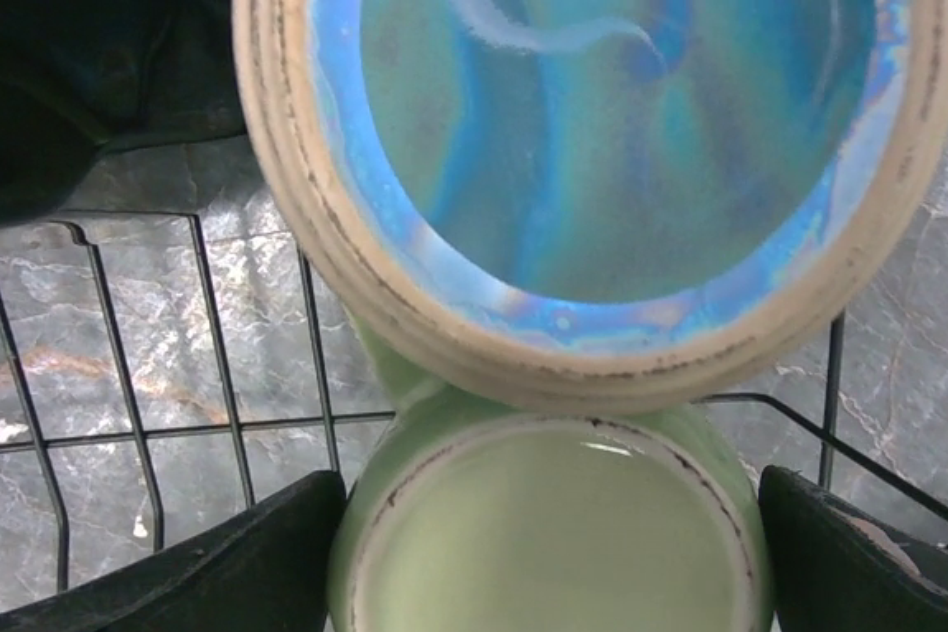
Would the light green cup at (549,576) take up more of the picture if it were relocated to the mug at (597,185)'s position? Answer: yes
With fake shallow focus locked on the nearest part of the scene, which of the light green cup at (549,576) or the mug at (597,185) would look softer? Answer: the light green cup
